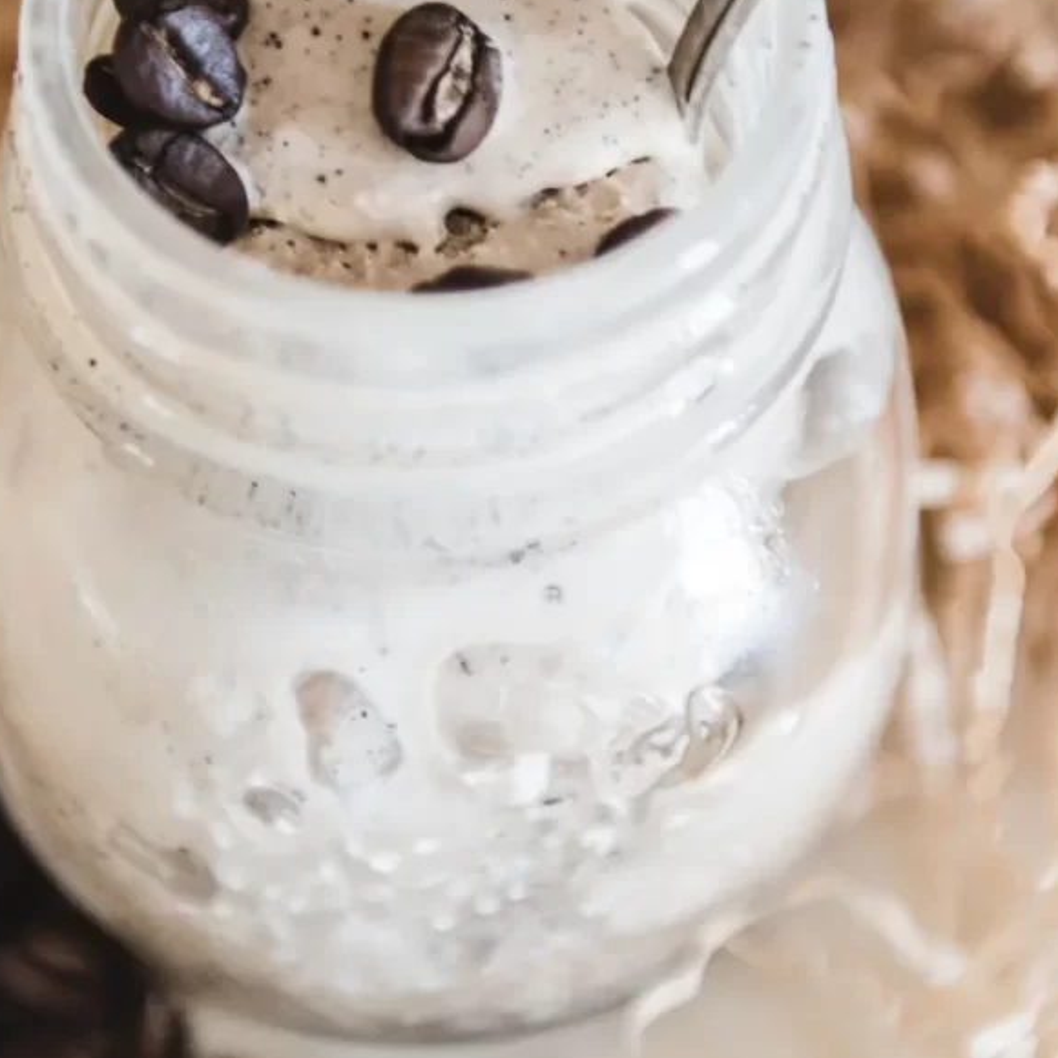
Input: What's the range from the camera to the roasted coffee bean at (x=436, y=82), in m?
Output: That's 0.216 m.
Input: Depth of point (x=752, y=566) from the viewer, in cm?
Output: Looks like 23.2 cm.
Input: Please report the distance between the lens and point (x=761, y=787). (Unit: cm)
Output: Around 24.4 cm.
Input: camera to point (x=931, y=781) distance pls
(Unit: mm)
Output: That's 268 mm.
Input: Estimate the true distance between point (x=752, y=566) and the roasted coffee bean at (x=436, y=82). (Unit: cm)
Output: I get 4.4 cm.
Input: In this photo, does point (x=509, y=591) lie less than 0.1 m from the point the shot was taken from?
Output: Nope.
